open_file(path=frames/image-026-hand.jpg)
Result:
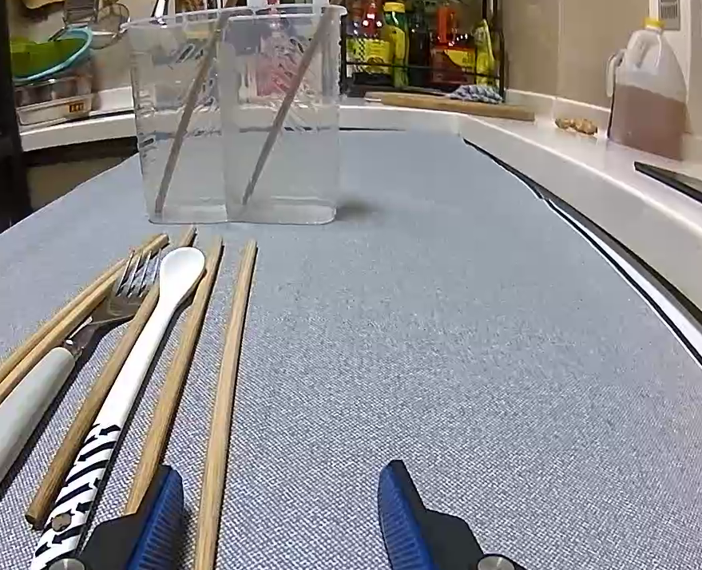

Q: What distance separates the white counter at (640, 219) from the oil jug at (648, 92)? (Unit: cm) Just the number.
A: 59.5
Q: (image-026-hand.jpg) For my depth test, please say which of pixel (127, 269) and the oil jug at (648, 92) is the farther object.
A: oil jug at (648, 92)
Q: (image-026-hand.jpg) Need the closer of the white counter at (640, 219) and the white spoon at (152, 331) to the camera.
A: white spoon
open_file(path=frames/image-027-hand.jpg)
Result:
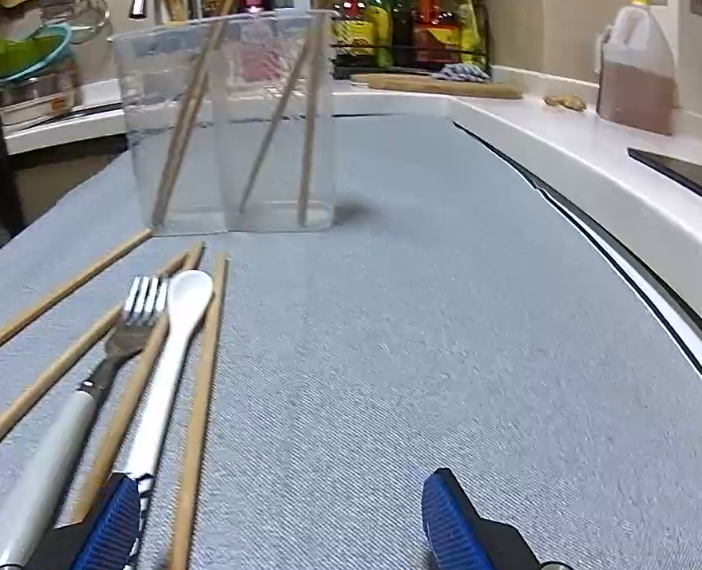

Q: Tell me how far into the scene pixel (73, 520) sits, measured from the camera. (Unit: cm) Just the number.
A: 12.2
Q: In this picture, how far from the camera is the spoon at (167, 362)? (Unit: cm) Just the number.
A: 19.4
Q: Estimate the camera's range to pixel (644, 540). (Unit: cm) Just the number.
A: 12.4
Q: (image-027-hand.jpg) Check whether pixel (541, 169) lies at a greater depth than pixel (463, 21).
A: no
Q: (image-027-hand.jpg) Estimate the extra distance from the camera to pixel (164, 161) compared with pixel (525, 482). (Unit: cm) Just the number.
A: 17.4
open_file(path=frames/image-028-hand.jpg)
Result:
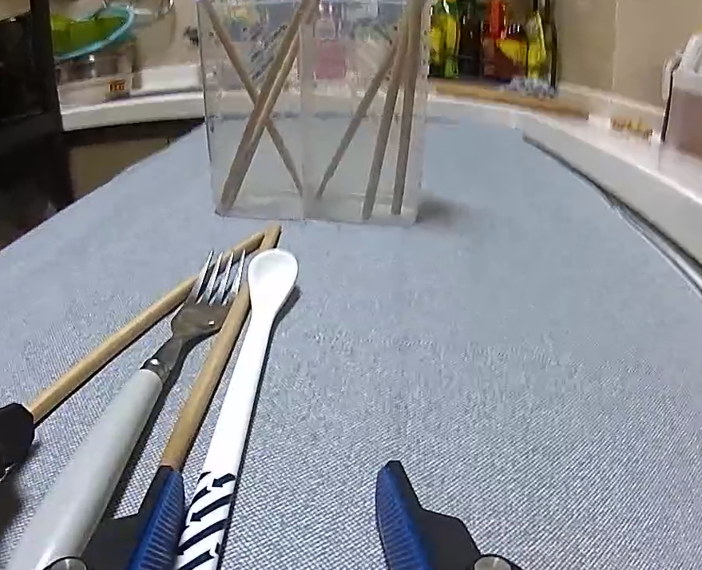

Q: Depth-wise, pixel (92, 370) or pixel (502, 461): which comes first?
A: pixel (502, 461)
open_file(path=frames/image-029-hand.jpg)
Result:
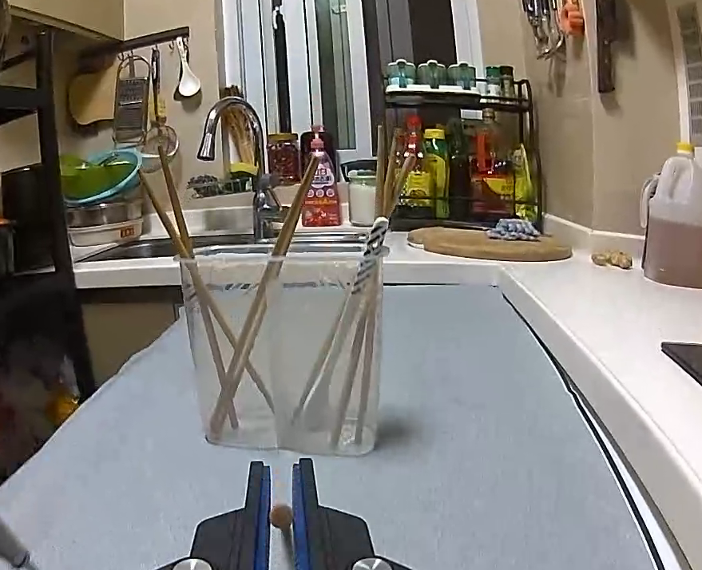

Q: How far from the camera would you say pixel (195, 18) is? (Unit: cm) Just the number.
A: 128.9
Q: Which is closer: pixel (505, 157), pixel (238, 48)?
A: pixel (505, 157)
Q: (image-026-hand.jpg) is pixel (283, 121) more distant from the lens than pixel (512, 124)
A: no
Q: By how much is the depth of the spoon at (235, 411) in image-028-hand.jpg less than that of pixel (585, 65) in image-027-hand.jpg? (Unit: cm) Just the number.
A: 69.0
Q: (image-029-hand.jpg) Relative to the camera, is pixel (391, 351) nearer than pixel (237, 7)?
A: yes
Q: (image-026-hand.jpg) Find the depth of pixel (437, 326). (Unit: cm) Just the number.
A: 21.4
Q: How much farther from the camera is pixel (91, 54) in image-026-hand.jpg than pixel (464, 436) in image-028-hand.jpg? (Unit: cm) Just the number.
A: 101.8
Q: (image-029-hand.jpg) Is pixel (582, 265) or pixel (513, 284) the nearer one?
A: pixel (513, 284)
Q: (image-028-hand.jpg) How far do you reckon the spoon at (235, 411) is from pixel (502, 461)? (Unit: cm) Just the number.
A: 8.4
